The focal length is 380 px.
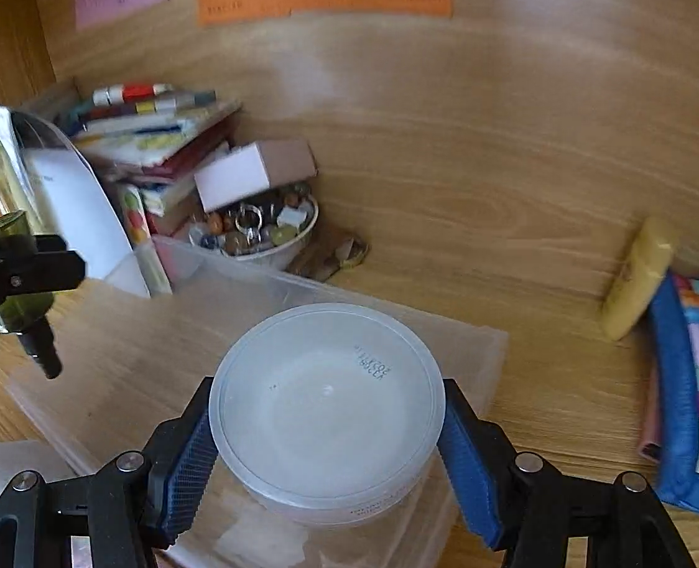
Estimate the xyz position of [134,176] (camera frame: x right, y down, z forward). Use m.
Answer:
(-0.168, -0.085, 0.260)

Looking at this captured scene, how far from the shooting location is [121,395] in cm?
25.0

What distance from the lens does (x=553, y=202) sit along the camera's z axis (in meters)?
0.269

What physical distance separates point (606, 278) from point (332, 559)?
30.6cm

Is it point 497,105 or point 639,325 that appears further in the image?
point 639,325

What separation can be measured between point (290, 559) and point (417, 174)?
0.286 metres

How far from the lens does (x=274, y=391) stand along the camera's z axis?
100mm

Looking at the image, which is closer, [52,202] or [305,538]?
[305,538]

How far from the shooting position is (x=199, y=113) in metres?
0.270

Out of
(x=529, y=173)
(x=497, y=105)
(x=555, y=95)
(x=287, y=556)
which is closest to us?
(x=287, y=556)

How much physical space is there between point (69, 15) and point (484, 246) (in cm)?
51.5

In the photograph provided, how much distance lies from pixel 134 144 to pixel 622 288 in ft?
1.302

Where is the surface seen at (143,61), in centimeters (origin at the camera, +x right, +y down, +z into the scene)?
(-20.4, -22.8, 30.1)

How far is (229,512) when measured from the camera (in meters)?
0.190

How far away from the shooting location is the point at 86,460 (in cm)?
13.9

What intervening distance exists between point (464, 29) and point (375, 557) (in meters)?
0.328

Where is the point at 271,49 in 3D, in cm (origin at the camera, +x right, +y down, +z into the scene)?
(-6.0, -19.0, 26.5)

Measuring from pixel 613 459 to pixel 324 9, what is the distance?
37.7 cm

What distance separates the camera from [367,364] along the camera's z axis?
0.347 feet

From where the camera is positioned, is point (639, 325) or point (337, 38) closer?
point (337, 38)

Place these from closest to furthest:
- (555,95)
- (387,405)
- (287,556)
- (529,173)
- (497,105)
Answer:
1. (387,405)
2. (287,556)
3. (555,95)
4. (497,105)
5. (529,173)

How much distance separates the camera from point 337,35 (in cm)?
24.3

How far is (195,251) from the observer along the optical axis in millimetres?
252
